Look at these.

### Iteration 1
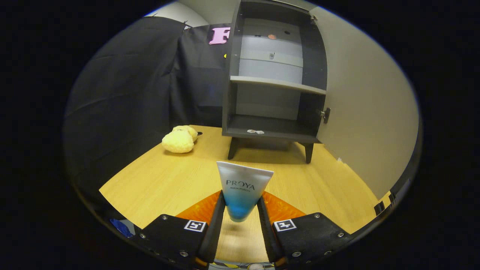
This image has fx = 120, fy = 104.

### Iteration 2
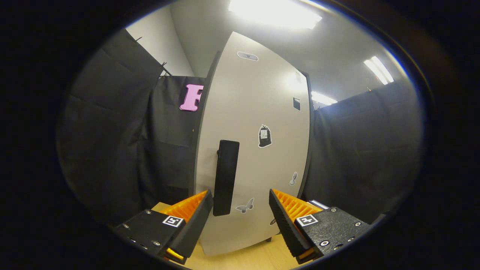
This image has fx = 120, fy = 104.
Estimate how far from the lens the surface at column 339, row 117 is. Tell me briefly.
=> About 37.9 inches.
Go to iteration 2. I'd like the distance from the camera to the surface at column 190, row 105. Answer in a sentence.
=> It's 38.0 inches away.
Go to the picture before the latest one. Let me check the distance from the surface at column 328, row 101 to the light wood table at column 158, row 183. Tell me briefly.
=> Around 23.5 inches, point to point.
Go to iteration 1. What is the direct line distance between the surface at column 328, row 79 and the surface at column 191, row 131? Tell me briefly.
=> Roughly 22.6 inches in a straight line.
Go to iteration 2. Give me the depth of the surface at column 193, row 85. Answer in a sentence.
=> Its depth is about 40.1 inches.
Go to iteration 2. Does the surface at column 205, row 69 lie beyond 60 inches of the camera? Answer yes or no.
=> yes
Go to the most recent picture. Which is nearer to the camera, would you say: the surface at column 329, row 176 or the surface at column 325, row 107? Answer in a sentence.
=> That's the surface at column 329, row 176.
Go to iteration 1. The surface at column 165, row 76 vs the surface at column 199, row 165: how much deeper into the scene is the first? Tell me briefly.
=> Around 12.3 inches deeper.
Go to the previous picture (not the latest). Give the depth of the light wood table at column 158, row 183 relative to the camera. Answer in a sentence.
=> It's 10.4 inches away.
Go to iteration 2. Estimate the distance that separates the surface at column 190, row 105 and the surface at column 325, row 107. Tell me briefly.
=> Around 57.8 inches.
